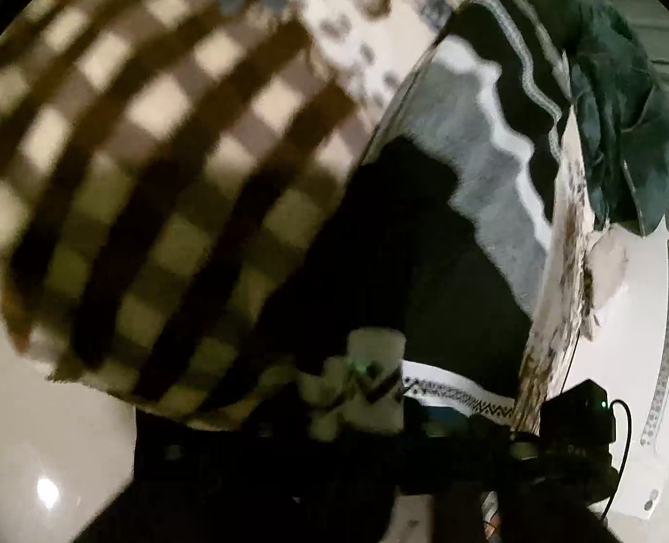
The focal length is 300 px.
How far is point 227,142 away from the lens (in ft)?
0.252

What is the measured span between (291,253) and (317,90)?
2.31 inches

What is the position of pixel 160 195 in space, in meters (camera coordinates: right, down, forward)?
(-0.046, -0.021, 0.068)

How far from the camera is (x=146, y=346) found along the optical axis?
2.77 inches

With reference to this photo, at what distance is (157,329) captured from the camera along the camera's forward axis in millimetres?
72

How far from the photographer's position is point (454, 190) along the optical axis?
139 millimetres

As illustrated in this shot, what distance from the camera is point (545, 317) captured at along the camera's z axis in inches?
11.39

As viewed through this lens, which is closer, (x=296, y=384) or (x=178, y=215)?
(x=178, y=215)

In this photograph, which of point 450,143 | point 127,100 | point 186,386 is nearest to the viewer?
point 127,100

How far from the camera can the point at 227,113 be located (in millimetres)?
75

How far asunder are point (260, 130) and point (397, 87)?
72mm

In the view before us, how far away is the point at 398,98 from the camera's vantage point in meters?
0.115

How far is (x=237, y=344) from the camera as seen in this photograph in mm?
86

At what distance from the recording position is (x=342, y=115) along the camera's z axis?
0.325ft

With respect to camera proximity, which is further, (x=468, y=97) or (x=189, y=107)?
(x=468, y=97)

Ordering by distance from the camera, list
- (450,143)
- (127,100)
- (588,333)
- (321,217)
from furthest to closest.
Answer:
(588,333)
(450,143)
(321,217)
(127,100)

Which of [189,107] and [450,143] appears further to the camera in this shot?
[450,143]

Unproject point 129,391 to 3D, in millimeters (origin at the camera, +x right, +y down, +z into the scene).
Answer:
(-62, 34, 69)

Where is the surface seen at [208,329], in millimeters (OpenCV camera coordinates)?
(-37, 16, 81)

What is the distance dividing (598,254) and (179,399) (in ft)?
2.574

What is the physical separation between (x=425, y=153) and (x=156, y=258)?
0.115 meters

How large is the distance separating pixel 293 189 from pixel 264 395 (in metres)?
0.069

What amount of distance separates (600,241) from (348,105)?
2.495ft
